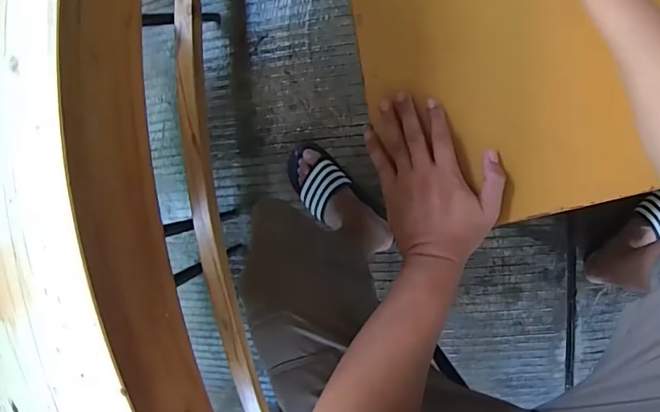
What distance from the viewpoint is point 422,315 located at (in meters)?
0.42

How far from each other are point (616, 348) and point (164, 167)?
3.244 ft

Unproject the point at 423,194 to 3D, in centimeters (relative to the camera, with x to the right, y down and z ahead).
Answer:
(9.1, -1.1, 47.5)

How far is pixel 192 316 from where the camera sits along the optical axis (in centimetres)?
117.6

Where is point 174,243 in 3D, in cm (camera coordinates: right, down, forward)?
(-37.6, 8.6, 113.0)

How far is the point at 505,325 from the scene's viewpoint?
3.140 feet

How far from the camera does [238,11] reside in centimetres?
99.0

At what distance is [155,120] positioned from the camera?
3.519 ft

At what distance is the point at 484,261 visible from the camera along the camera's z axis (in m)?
0.93

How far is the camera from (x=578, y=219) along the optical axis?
0.86 metres

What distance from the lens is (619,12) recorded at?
1.074 feet

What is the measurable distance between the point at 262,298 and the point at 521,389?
0.73 meters

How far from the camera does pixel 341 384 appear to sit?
0.35 metres

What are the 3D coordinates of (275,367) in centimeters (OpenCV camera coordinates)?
(-6.4, 16.3, 49.3)

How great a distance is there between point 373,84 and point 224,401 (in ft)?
3.80
